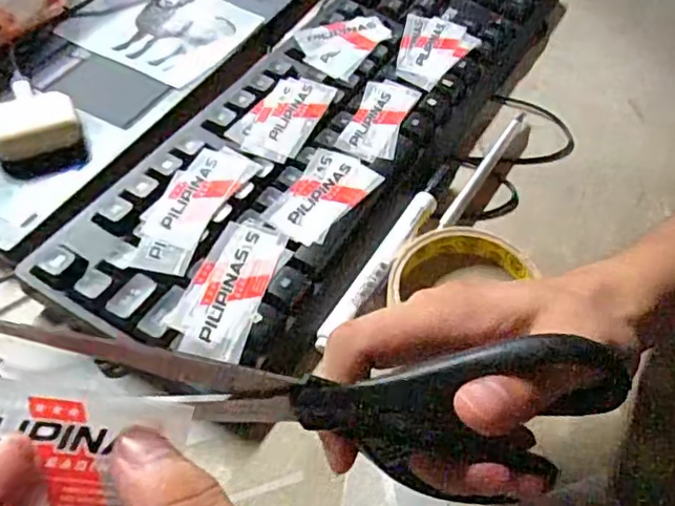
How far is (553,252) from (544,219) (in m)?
0.026

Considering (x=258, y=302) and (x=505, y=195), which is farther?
(x=505, y=195)

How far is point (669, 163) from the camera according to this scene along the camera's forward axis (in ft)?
1.428

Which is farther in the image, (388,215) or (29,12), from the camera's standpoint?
(29,12)

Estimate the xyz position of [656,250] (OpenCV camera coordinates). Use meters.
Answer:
(0.151, -0.001, 0.281)

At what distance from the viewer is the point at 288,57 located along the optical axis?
1.423 ft

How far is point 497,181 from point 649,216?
0.356 feet

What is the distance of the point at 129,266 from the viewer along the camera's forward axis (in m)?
0.341

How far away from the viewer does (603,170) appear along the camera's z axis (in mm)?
428

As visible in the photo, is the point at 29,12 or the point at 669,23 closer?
the point at 29,12

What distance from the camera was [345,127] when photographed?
1.314ft

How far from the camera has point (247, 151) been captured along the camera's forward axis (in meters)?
0.384

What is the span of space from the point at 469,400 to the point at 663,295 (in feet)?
0.428

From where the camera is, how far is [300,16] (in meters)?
0.514

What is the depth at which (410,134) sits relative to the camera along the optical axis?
0.405m

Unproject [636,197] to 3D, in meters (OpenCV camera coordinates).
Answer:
(0.210, -0.039, 0.416)

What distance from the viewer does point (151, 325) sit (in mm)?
326

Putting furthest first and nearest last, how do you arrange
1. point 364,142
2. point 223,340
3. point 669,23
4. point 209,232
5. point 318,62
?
point 669,23, point 318,62, point 364,142, point 209,232, point 223,340

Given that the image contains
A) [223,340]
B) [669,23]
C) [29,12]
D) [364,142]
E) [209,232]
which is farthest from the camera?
[669,23]

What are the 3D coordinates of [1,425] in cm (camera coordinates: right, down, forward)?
(-8.5, 4.3, 18.1)

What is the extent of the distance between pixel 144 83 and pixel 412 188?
205mm

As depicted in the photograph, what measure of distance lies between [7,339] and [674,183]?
1.383ft

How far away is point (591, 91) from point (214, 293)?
13.07 inches
